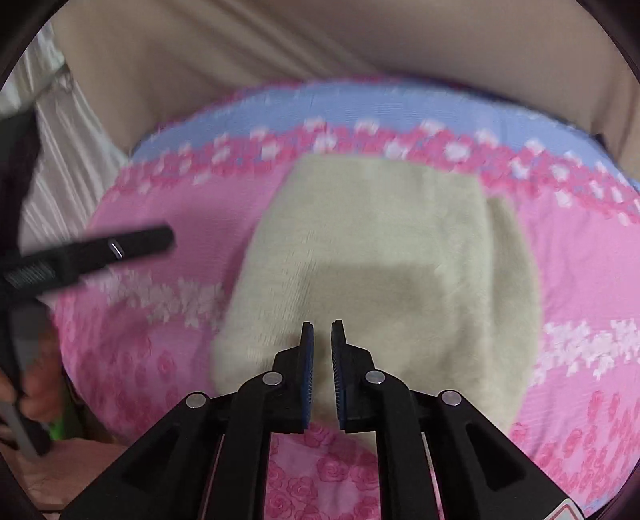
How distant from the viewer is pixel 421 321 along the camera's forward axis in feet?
0.479

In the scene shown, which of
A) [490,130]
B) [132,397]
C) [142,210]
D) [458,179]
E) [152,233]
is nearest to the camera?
[152,233]

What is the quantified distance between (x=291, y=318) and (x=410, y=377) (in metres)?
0.083

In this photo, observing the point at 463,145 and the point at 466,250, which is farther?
the point at 463,145

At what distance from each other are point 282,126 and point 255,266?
12.61 inches

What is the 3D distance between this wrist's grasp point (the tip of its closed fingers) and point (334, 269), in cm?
5.7

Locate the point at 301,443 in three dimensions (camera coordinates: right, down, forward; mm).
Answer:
(-18, 160, 186)

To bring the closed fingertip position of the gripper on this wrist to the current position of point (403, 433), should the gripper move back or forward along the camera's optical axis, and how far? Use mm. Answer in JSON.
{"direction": "back", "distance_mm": 79}

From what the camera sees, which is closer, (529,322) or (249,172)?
(529,322)

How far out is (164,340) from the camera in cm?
25.9

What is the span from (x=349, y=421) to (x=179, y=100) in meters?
0.845

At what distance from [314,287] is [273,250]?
0.141ft

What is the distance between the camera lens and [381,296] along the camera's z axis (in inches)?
6.28

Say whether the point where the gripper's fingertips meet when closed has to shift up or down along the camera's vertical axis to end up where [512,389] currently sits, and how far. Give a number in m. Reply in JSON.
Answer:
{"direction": "down", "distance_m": 0.048}

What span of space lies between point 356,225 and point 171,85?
723mm

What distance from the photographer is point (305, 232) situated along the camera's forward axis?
0.614 ft

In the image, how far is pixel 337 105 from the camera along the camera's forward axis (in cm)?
37.3

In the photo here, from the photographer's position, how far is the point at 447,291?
15.2 cm

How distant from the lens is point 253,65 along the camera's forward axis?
45.0cm

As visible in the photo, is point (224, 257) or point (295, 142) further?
point (295, 142)

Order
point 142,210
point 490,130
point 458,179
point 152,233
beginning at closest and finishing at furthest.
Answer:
point 152,233 < point 458,179 < point 490,130 < point 142,210

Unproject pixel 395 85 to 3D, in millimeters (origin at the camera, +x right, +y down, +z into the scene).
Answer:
(154, -384, 396)

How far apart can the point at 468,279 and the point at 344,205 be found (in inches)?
4.48

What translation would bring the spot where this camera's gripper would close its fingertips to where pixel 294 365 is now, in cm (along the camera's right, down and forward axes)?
(-1.1, 0.0, -3.9)

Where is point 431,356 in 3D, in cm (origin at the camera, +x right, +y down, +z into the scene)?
(6.6, 5.2, 13.3)

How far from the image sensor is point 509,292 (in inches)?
5.70

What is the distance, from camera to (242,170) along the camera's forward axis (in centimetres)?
35.1
